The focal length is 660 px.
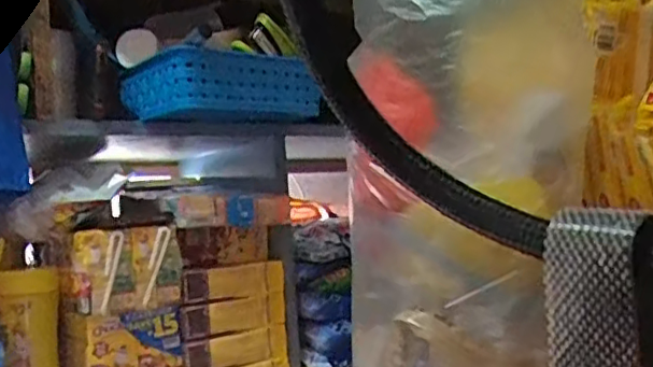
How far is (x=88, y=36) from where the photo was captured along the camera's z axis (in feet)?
2.458

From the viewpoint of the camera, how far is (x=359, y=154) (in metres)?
0.593

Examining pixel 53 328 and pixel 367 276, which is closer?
pixel 367 276

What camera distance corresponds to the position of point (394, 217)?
0.568 m

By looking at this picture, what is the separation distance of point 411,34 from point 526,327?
265mm

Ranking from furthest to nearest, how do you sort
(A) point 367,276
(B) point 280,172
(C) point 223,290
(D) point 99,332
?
(B) point 280,172 → (C) point 223,290 → (D) point 99,332 → (A) point 367,276

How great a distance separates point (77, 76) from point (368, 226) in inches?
15.83

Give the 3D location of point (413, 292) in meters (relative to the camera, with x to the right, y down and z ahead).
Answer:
(0.074, 0.092, 0.558)

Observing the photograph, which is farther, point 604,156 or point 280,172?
point 280,172

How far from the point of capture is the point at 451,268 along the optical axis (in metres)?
0.555

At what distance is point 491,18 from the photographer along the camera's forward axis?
0.641 metres

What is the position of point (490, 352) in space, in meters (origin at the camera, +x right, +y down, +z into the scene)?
(0.135, 0.139, 0.541)

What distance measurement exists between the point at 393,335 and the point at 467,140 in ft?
0.581

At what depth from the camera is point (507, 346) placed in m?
0.541

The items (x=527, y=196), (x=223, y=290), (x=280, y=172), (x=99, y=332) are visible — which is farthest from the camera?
(x=280, y=172)

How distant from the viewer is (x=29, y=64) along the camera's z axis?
0.649 meters

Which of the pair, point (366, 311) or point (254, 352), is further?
point (254, 352)

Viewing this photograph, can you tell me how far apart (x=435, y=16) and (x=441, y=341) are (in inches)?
10.57

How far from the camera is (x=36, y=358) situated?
0.699 metres

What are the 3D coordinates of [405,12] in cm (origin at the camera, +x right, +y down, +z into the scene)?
(6.7, -14.7, 56.4)

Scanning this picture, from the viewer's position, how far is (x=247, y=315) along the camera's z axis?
0.782 meters

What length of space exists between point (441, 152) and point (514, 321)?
0.497ft

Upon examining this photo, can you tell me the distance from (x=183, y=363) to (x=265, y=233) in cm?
19.1
